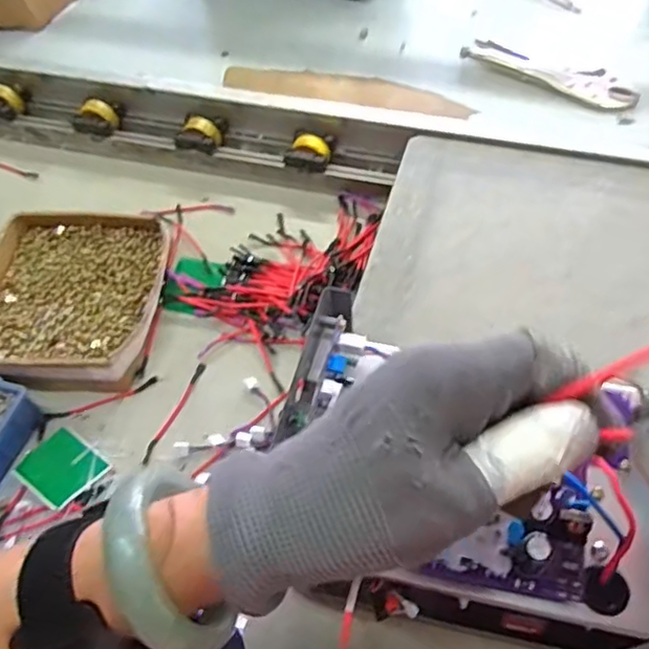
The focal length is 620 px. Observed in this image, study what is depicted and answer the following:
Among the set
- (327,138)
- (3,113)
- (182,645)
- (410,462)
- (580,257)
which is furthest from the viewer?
(3,113)

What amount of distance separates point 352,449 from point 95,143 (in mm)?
764

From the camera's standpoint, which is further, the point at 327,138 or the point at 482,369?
the point at 327,138

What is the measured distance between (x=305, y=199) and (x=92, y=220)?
256 millimetres

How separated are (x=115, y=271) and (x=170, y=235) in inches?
2.90

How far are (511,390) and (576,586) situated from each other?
0.177 meters

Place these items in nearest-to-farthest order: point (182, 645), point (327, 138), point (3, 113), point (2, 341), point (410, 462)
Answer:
point (410, 462) < point (182, 645) < point (2, 341) < point (327, 138) < point (3, 113)

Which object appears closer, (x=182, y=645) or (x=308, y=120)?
(x=182, y=645)

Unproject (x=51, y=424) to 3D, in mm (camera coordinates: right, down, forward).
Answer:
(-280, 104, 662)

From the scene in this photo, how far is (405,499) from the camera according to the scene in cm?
19.2

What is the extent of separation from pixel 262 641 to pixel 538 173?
536 millimetres

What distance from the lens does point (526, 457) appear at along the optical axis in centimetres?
20.3

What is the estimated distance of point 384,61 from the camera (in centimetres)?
80.6

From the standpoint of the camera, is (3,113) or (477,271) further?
(3,113)

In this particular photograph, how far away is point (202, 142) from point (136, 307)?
23.8 centimetres

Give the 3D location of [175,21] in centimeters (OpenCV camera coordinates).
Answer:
(-21.7, -44.7, 94.6)

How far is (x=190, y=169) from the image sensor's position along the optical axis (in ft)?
2.699

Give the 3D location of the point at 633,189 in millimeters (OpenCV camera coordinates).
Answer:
(334, -145, 653)

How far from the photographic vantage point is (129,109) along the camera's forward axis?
858mm

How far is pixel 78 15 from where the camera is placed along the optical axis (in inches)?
36.87

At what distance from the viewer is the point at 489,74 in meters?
0.760

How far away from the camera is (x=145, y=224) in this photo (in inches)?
29.93

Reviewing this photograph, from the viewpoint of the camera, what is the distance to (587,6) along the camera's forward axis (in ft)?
2.725
